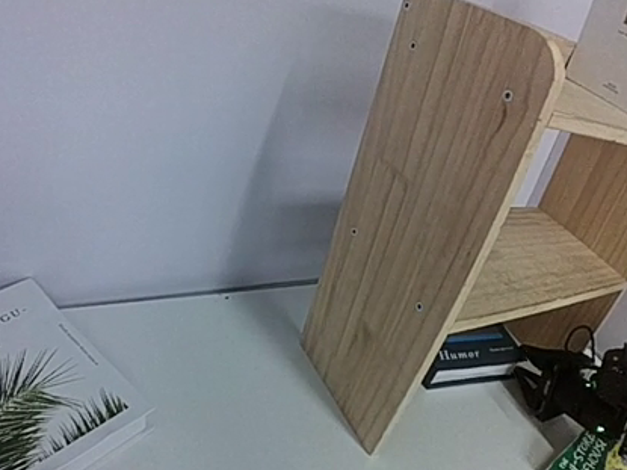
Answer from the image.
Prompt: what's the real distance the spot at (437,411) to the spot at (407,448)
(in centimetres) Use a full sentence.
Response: As the crow flies, the spot at (437,411) to the spot at (407,448) is 8.3 cm.

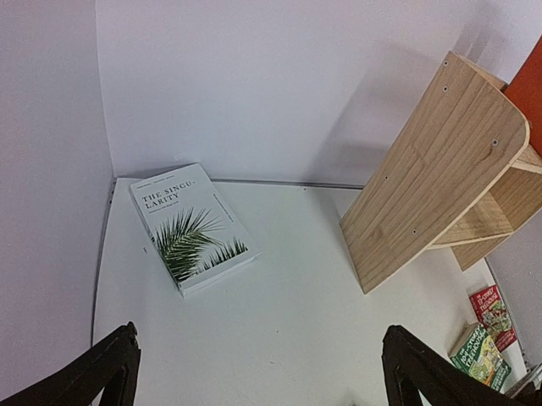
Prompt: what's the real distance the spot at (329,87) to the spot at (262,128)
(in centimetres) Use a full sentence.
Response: As the crow flies, the spot at (329,87) to the spot at (262,128) is 17.4 cm.

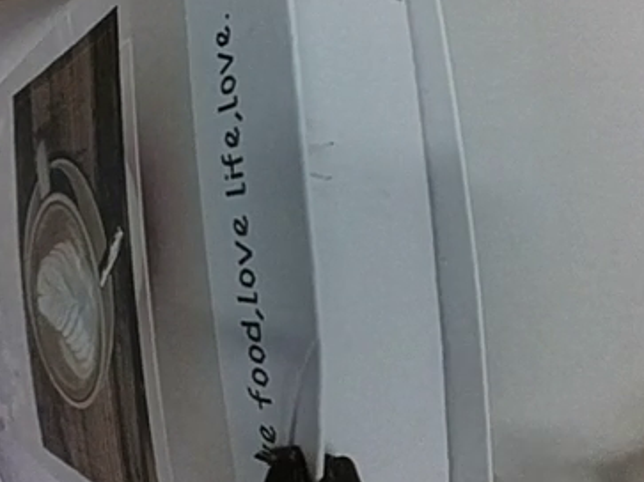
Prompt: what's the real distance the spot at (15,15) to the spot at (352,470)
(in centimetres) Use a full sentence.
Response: As the crow flies, the spot at (15,15) to the spot at (352,470) is 30.6 cm.

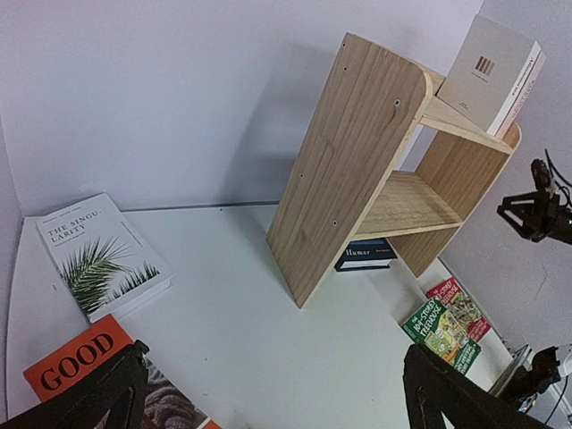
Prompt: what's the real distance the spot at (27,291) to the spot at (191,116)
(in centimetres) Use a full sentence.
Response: As the crow flies, the spot at (27,291) to the spot at (191,116) is 47.4 cm.

